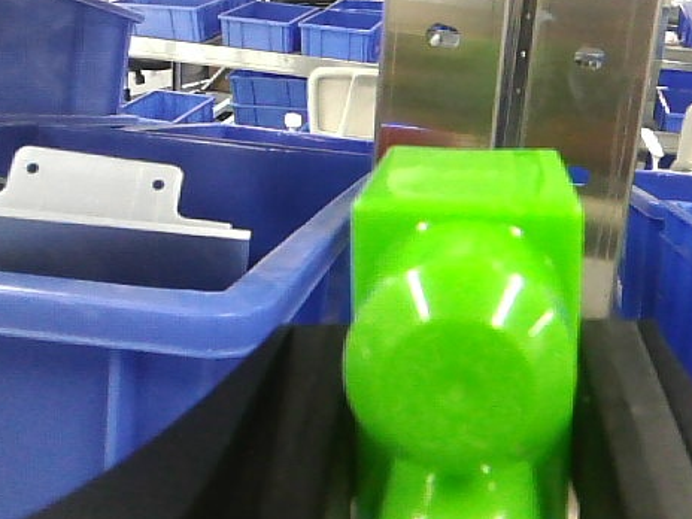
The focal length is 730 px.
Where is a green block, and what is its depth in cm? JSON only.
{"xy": [466, 285], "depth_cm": 8.7}
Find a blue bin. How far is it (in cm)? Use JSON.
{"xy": [172, 300], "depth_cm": 20.4}
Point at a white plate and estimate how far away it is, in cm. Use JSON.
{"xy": [96, 187], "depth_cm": 22.6}
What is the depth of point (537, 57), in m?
0.269
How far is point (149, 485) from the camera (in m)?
0.071
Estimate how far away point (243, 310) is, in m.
0.202
